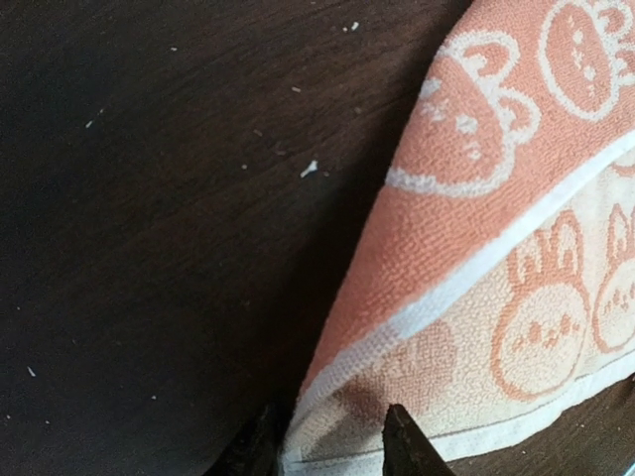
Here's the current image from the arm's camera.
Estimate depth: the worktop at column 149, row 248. I'd estimate 3.4 in.
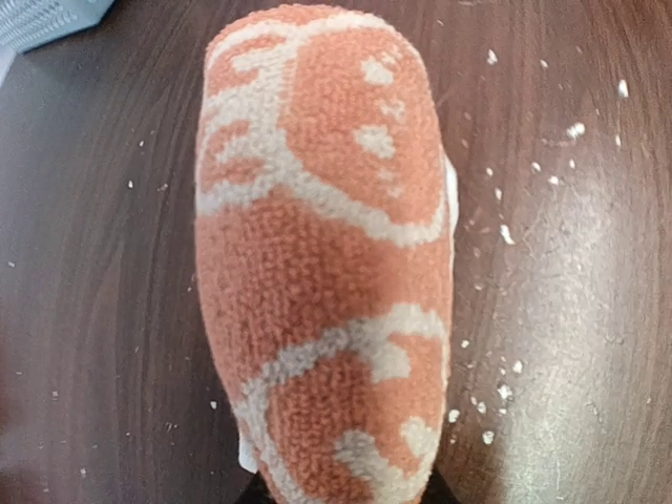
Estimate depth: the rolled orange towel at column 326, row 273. I'd estimate 2.0 in.
